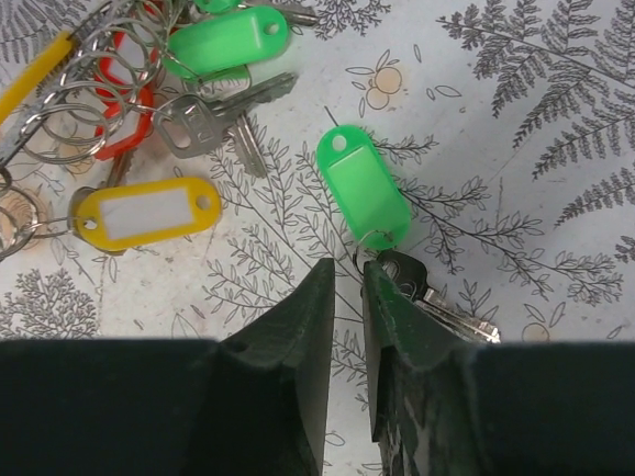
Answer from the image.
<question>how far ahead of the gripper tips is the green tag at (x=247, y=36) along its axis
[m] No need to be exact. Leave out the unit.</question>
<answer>0.07</answer>
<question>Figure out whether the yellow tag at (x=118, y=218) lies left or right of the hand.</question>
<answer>left</answer>
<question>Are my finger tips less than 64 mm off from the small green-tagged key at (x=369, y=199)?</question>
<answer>yes</answer>
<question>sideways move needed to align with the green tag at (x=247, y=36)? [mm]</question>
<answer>left 38</answer>
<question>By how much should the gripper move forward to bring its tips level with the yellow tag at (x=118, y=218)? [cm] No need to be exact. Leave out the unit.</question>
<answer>1</answer>
